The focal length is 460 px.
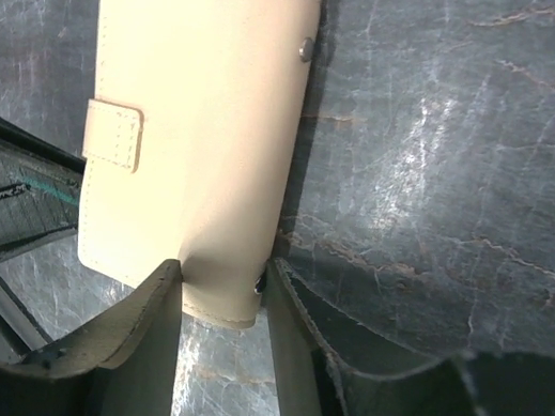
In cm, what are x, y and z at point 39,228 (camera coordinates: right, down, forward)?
(-9.2, 0.8, 16.8)

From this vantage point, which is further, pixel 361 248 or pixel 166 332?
pixel 361 248

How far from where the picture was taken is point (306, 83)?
0.455ft

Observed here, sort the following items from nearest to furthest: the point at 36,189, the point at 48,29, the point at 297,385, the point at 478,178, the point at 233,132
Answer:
the point at 297,385 → the point at 478,178 → the point at 233,132 → the point at 36,189 → the point at 48,29

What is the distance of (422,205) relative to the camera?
0.125m

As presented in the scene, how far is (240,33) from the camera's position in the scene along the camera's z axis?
5.23 inches

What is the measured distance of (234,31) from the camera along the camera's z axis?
0.133 meters

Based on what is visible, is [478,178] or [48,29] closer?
[478,178]

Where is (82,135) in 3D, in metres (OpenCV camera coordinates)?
(-0.092, -0.035, 0.211)

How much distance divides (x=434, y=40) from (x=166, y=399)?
0.361 feet

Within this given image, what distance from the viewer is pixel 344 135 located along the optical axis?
13.6 cm

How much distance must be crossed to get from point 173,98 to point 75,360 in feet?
0.317

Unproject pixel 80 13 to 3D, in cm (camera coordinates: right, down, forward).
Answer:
(-9.0, -8.9, 20.2)

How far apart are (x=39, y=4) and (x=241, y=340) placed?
19.3cm

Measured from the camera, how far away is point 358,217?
13.6 centimetres

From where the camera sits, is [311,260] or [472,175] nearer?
[472,175]

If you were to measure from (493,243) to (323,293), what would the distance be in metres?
0.050

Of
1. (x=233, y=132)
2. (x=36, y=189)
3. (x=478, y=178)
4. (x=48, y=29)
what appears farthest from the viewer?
(x=48, y=29)

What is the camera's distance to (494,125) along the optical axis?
114 mm

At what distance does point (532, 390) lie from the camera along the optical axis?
34 mm

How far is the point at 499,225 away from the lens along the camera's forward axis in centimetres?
11.6

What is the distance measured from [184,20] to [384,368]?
0.116 meters

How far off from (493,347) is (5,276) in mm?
273
